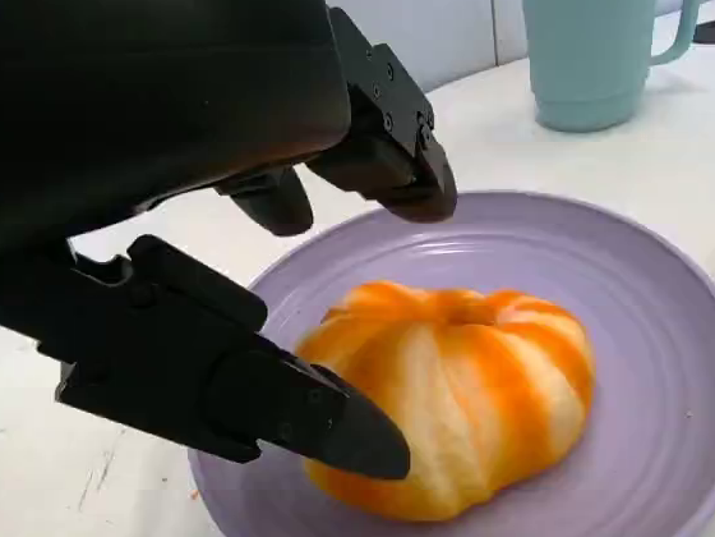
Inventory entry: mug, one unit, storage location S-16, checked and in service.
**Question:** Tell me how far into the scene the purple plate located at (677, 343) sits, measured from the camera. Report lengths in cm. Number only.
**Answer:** 18.2

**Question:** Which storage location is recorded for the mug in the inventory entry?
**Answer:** Storage location S-16.

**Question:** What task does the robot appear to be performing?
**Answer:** The robot appears to be picking up or putting down a striped, rounded food item on a plate.

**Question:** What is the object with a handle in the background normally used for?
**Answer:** It is normally used for holding and drinking beverages.

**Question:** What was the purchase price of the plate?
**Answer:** The photo cannot show this.

